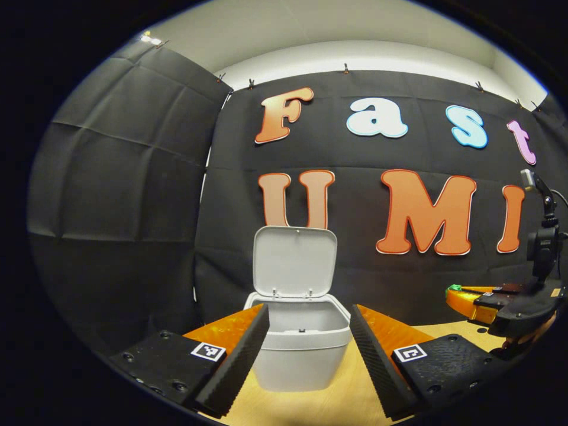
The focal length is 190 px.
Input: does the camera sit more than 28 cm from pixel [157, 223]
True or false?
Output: True
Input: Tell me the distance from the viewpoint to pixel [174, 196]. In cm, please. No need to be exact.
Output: 72 cm
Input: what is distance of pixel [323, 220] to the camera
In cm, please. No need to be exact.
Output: 66 cm
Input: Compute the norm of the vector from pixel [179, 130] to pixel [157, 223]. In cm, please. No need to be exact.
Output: 47 cm
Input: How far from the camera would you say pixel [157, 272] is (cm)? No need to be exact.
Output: 63 cm
